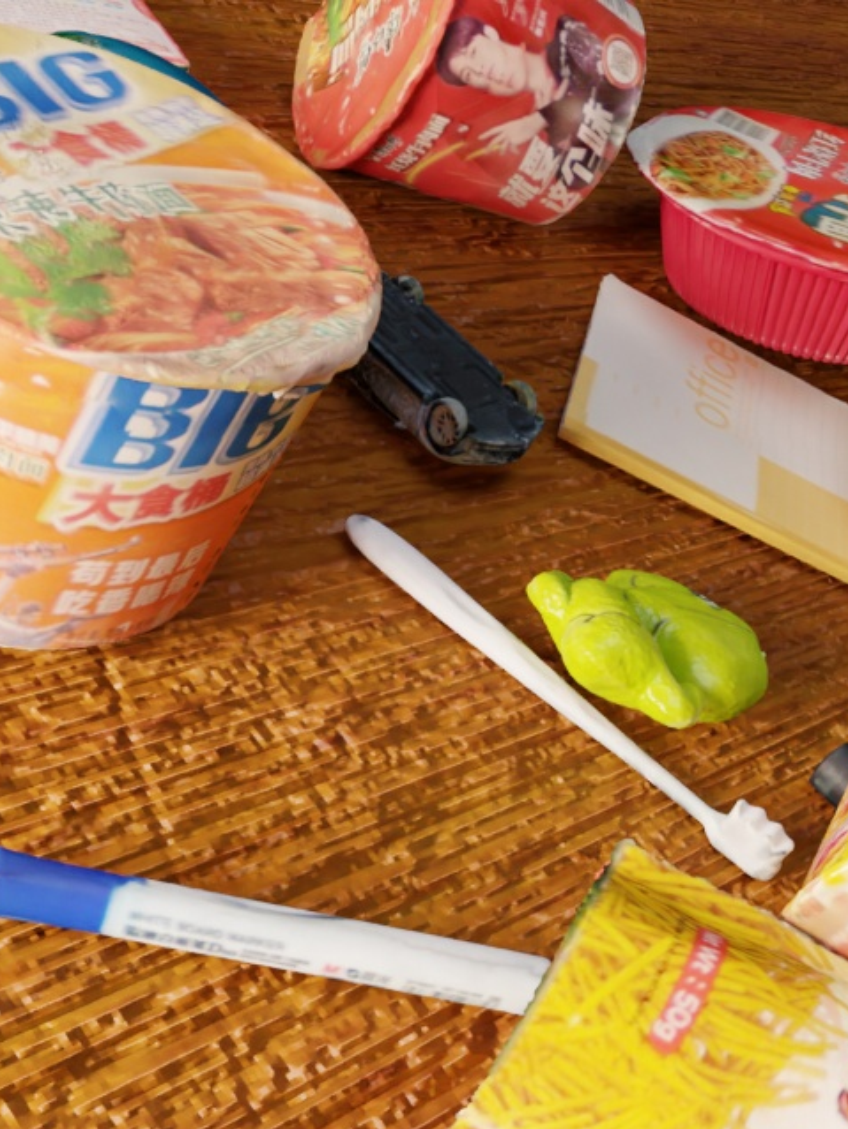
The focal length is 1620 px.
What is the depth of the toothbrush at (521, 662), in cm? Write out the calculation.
Edges: (354, 516), (781, 868)
True size across the line of sight ≈ 17.7 cm
Size in pixels = √((781 - 354)² + (868 - 516)²) = 553 px
Depth = focal length · true size / size in pixels = 1620 · 17.7 / 553 = 51.9 cm
